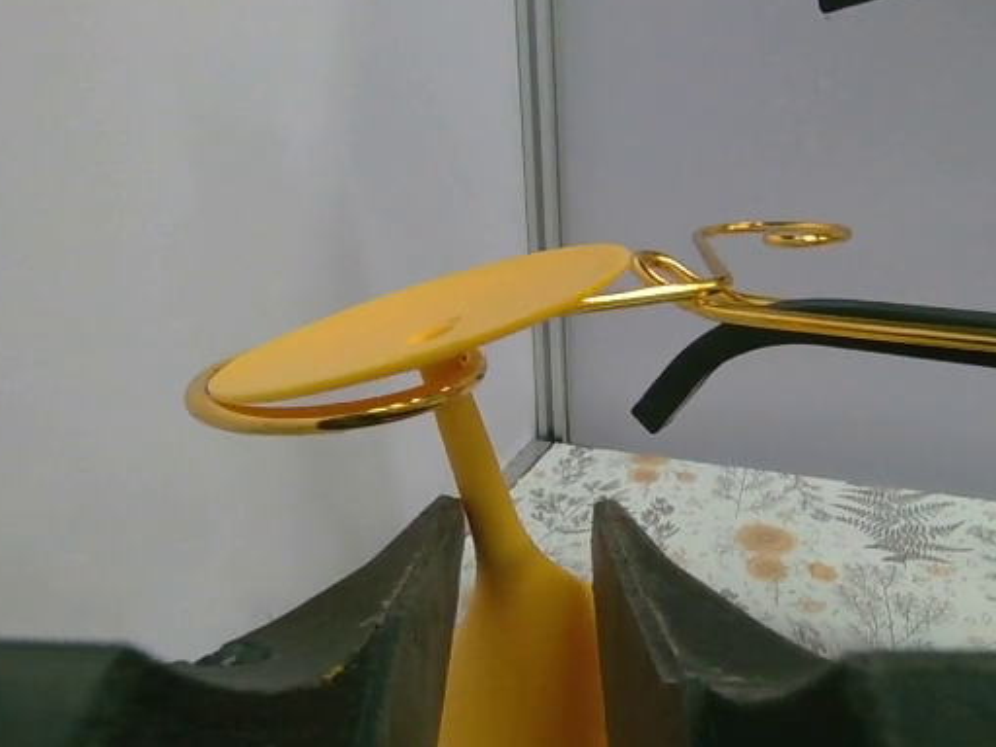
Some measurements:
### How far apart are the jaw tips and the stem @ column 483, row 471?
0.015 m.

